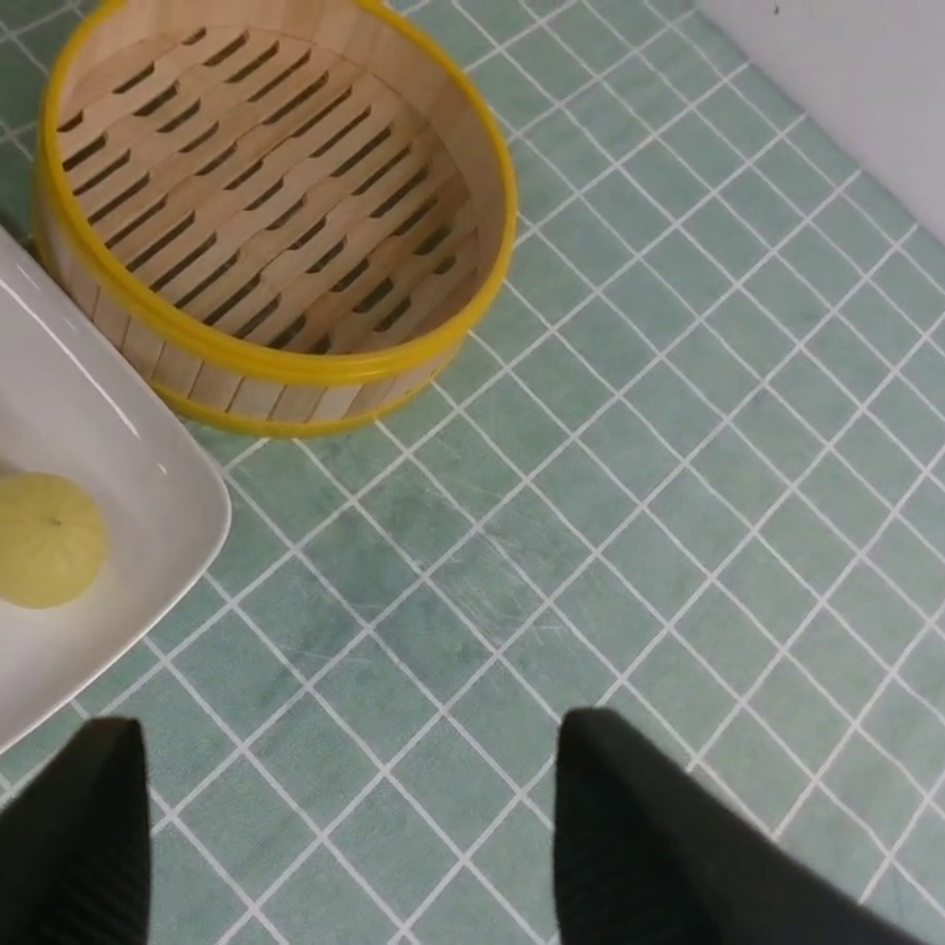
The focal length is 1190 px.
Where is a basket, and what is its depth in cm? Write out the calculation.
Position in the image: (273, 201)
Opposite edges: (34, 217), (515, 217)
Apparent size = 515 − 34 = 481 px
True size ≈ 22.6 cm
Distance = focal length × true size ÷ apparent size = 1190 × 22.6 ÷ 481 = 55.9 cm
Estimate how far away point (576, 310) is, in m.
0.645
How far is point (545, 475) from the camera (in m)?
0.593
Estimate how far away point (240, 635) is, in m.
0.514
